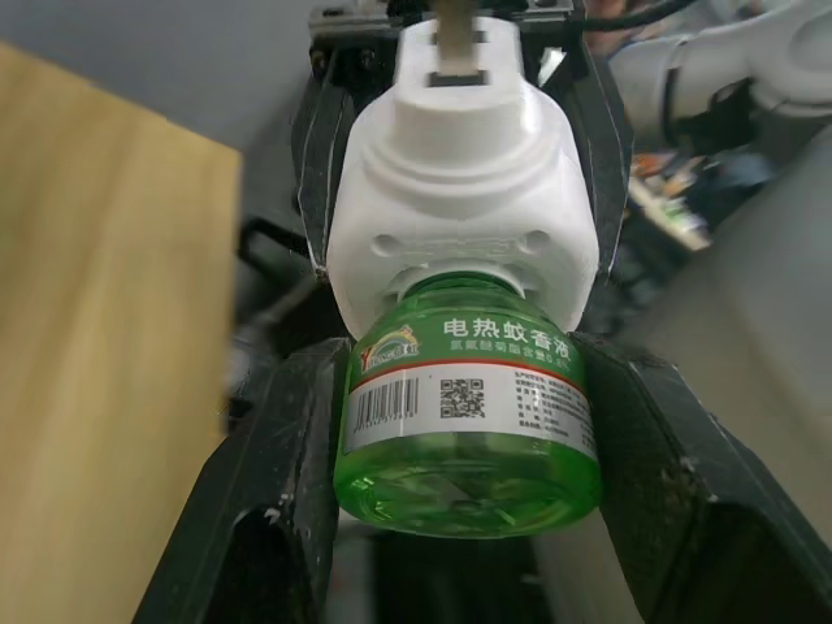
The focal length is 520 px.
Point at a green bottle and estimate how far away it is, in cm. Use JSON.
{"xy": [466, 442], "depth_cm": 6.6}
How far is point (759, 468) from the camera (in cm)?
6.0
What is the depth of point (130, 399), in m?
0.337
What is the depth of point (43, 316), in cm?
33.4
